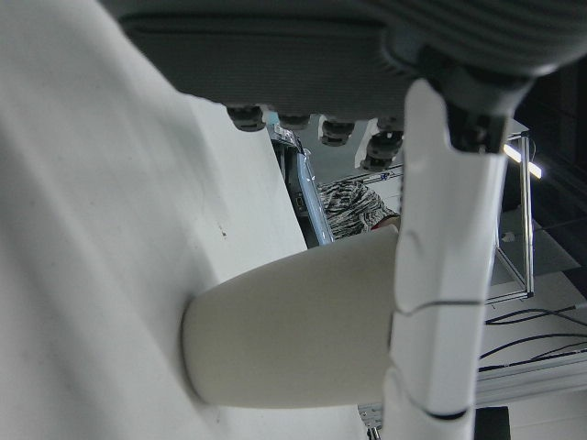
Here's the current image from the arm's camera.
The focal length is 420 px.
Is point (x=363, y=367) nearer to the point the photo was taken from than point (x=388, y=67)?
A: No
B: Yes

A

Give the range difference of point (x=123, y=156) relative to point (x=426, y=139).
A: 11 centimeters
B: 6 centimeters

A

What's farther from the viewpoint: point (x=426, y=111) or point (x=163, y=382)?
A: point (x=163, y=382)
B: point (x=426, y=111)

A

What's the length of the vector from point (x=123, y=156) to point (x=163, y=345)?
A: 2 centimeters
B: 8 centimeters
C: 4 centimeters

B

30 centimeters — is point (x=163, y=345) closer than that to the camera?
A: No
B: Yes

B

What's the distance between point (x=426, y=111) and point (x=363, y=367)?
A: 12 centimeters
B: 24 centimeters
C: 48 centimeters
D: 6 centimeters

A

